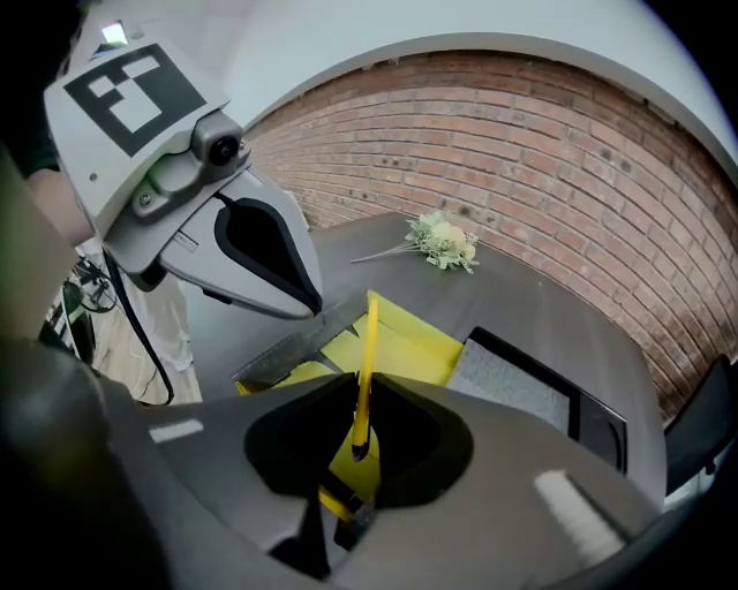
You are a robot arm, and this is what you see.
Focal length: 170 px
Report the depth value at the point at [280, 176].
(a) 137.1 centimeters
(b) 256.4 centimeters
(c) 73.3 centimeters
a
Report the depth value at the point at [263, 181].
(a) 9.8 centimeters
(b) 19.2 centimeters
(c) 2.6 centimeters
(d) 5.0 centimeters
a
Report the depth value at the point at [438, 324].
(a) 12.9 centimeters
(b) 56.2 centimeters
(c) 26.9 centimeters
(d) 117.3 centimeters
c
Report the depth value at the point at [486, 188].
(a) 96.2 centimeters
(b) 47.3 centimeters
b
Report the depth value at the point at [281, 197].
(a) 11.1 centimeters
(b) 7.9 centimeters
(c) 15.6 centimeters
(d) 5.6 centimeters
a
Report the depth value at the point at [228, 165].
(a) 11.2 centimeters
(b) 6.6 centimeters
b
